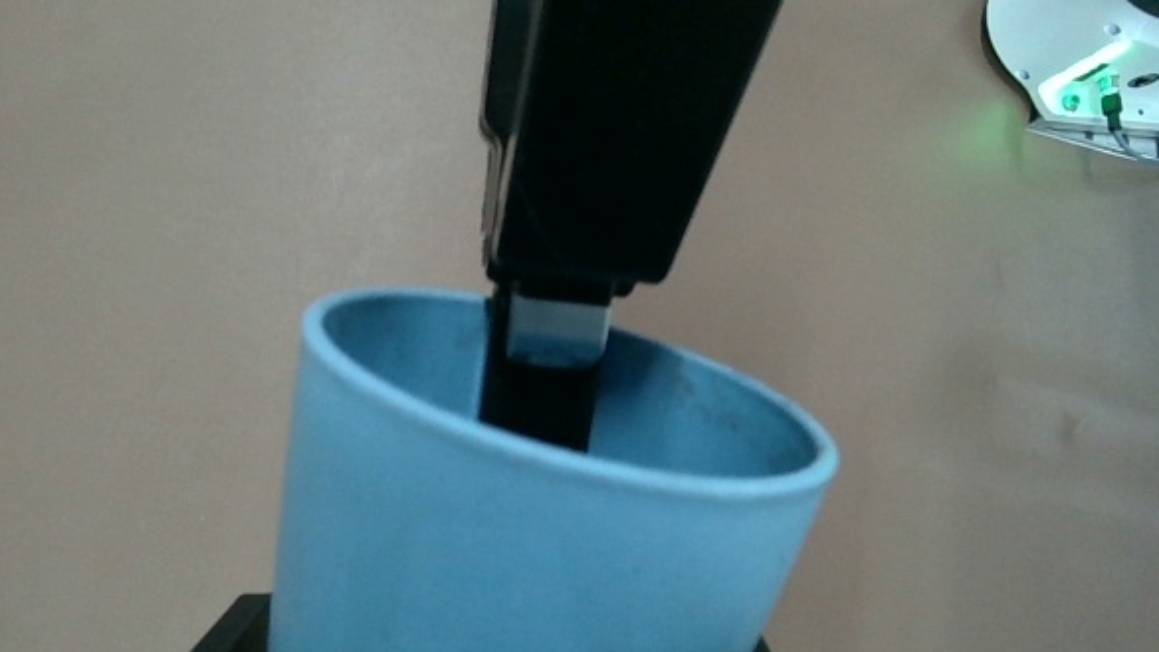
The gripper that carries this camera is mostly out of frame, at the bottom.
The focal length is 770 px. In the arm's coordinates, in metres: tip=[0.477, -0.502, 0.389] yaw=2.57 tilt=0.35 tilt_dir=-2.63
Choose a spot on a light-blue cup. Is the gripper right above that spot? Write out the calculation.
Light-blue cup: at (516, 621)
Where the gripper would land: (489, 647)
Offset right in the image ≈ -0.005 m (as if seen from straight overhead; perspective puts the point's pixel right of the landing spot)
Offset up in the image ≈ 0.013 m
Image right, in the arm's axes = (cos(yaw), sin(yaw)) = (cos(2.57), sin(2.57)) = (-0.841, 0.541)
Image up, in the arm's axes = (-sin(yaw), cos(yaw)) = (-0.541, -0.841)
Move = offset right × image right + offset up × image up = -0.005 × (-0.841, 0.541) + 0.013 × (-0.541, -0.841) = (-0.003, -0.014) m
Goal = tip + move = (0.477, -0.502) + (-0.003, -0.014) = (0.474, -0.516) m
Length of the move = √((-0.003)² + (-0.014)²) = 0.014 m
Lined up (within 0.02 m)? 0.014 < 0.02, so yes
